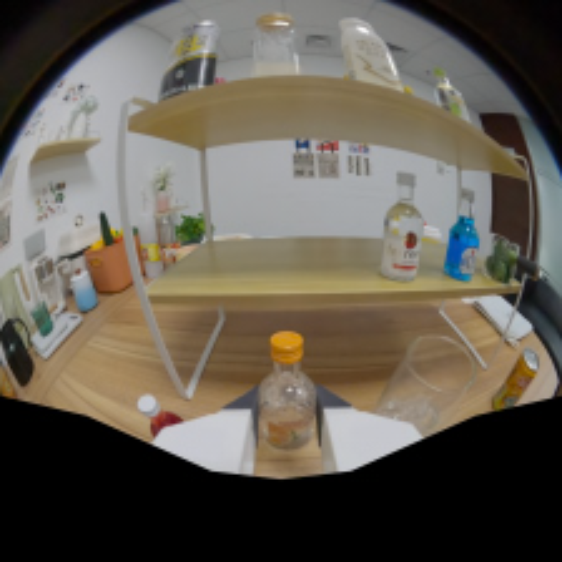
Relative to the camera, the two-tier shelf rack seen at column 314, row 269 sits at a depth of 212 mm.
Of the pair the blue bottle seen at column 462, row 249 and the wooden counter seen at column 119, row 344, the one farther out is the wooden counter.
In camera coordinates, point column 217, row 217 has a depth of 1921 mm.
